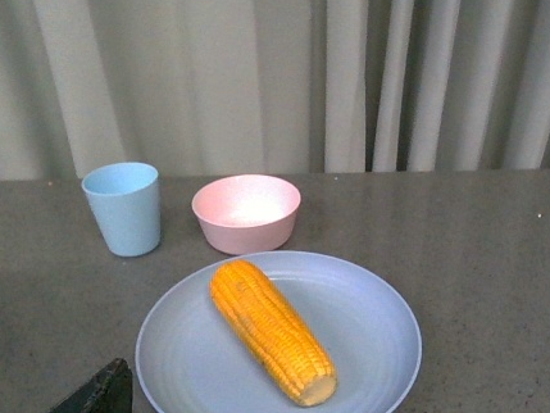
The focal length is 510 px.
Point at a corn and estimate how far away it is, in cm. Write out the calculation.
Pixel: (249, 300)
Edge pixels: (251, 350), (298, 313)
Apparent size = √((298 − 251)² + (350 − 313)²) = 60 px
Real size ≈ 4.6 cm
Depth = focal length × real size / apparent size = 510 × 4.6 / 60 = 39.1 cm
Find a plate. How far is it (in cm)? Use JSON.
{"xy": [203, 381], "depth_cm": 39.5}
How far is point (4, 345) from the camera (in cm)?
43.9
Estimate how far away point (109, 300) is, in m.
0.49
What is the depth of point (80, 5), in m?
0.59
